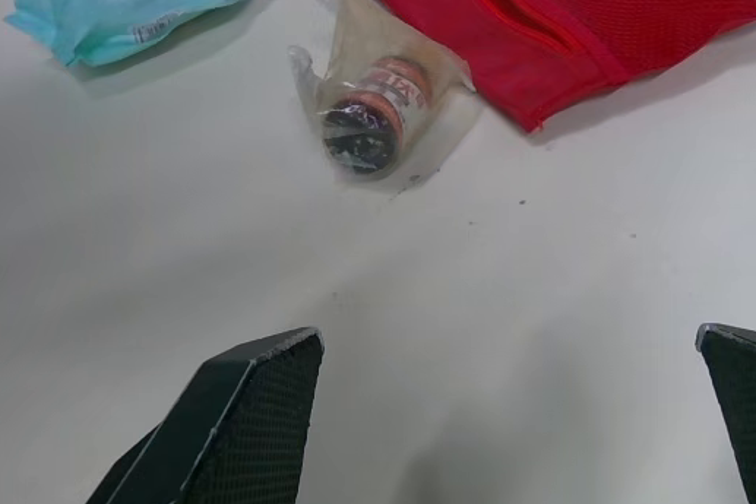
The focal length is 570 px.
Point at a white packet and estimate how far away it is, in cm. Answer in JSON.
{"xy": [395, 102], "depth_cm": 17.8}
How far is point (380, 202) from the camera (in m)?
0.195
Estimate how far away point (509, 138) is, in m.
0.210
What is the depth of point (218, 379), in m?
0.070
